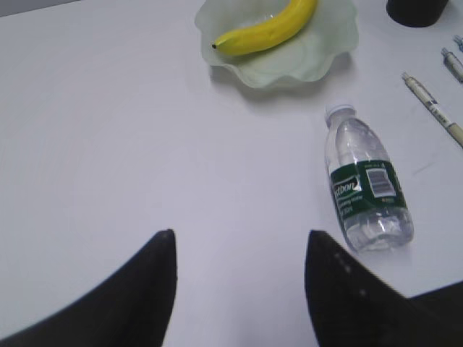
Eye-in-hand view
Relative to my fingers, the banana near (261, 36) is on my right.
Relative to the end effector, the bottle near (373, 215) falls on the right.
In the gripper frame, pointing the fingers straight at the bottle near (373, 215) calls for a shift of 4.9 inches to the right and 3.5 inches down.
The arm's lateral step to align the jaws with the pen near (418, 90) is 9.1 inches to the right.
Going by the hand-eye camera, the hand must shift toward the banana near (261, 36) up.
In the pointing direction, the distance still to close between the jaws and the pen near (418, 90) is 14.0 inches.
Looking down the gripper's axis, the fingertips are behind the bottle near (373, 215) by 7.3 inches.
